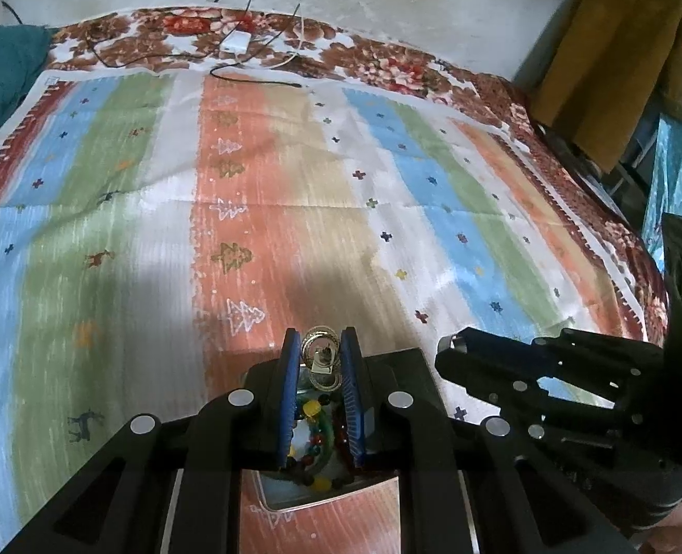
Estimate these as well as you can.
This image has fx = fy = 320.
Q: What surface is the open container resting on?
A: A colorful striped cloth.
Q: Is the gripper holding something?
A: Yes, a shiny metal ring-like item.
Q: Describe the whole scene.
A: A black gripper holds a shiny metal ring-like item above an open container with colorful beaded jewelry inside. The container rests on a striped cloth printed with trees and animals, spread over a brown and red floral fabric. A white adapter and some cables lie at the far edge, and another black mechanical arm or gripper part is on the right.
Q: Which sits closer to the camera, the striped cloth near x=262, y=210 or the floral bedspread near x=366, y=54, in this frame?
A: striped cloth
